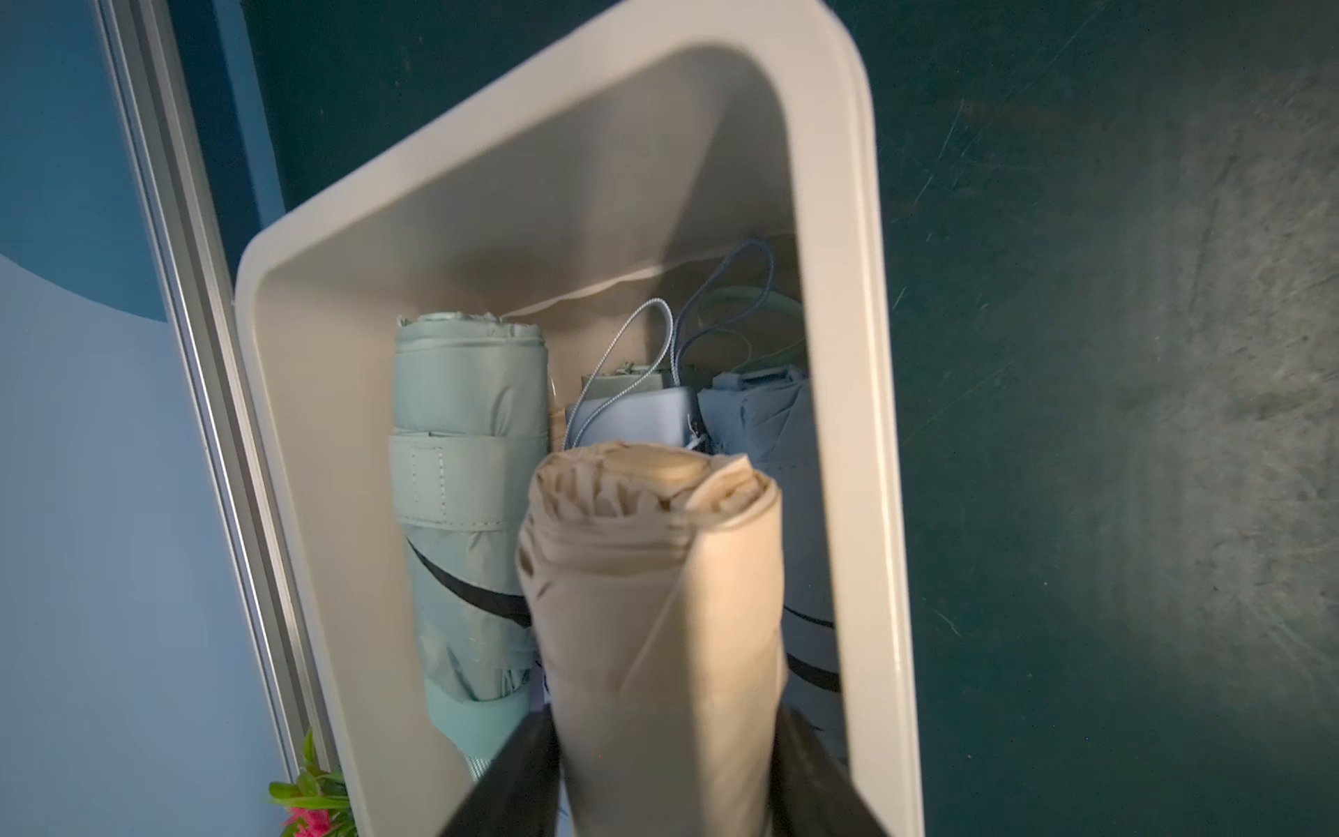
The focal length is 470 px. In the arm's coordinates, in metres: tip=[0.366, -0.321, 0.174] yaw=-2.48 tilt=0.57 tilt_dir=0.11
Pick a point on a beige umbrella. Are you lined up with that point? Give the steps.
Beige umbrella: at (652, 615)
Where the gripper would land: (661, 717)
Gap right in the image: about 0.008 m
Gap up in the image: about 0.032 m
Image right, in the arm's axes = (cos(yaw), sin(yaw)) = (cos(-2.48), sin(-2.48)) = (-0.789, -0.614)
Image up, in the arm's axes = (-sin(yaw), cos(yaw)) = (0.614, -0.789)
Move = gap right * image right + gap up * image up = 0.008 * (-0.789, -0.614) + 0.032 * (0.614, -0.789) = (0.013, -0.030) m
New position = tip + move = (0.366, -0.321) + (0.013, -0.030) = (0.379, -0.351) m
Length of the move = sqrt(0.013^2 + (-0.030)^2) = 0.033 m
Lined up (within 0.02 m)? 0.033 >= 0.02, so no
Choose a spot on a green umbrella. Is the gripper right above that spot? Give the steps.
Green umbrella: at (471, 450)
Where the gripper would land: (661, 717)
Gap right in the image: about -0.088 m
Gap up in the image: about 0.040 m
Image right, in the arm's axes = (cos(yaw), sin(yaw)) = (cos(-2.48), sin(-2.48)) = (-0.789, -0.614)
Image up, in the arm's axes = (-sin(yaw), cos(yaw)) = (0.614, -0.789)
Move = gap right * image right + gap up * image up = -0.088 * (-0.789, -0.614) + 0.040 * (0.614, -0.789) = (0.094, 0.022) m
New position = tip + move = (0.366, -0.321) + (0.094, 0.022) = (0.460, -0.299) m
Length of the move = sqrt(0.094^2 + 0.022^2) = 0.097 m
Lined up (within 0.02 m)? 0.097 >= 0.02, so no
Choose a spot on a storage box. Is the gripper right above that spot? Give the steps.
Storage box: at (849, 363)
Where the gripper would land: (661, 717)
Gap right in the image: about 0.029 m
Gap up in the image: about 0.066 m
Image right, in the arm's axes = (cos(yaw), sin(yaw)) = (cos(-2.48), sin(-2.48)) = (-0.789, -0.614)
Image up, in the arm's axes = (-sin(yaw), cos(yaw)) = (0.614, -0.789)
Move = gap right * image right + gap up * image up = 0.029 * (-0.789, -0.614) + 0.066 * (0.614, -0.789) = (0.018, -0.070) m
New position = tip + move = (0.366, -0.321) + (0.018, -0.070) = (0.384, -0.391) m
Length of the move = sqrt(0.018^2 + (-0.070)^2) = 0.072 m
Lined up (within 0.02 m)? 0.072 >= 0.02, so no
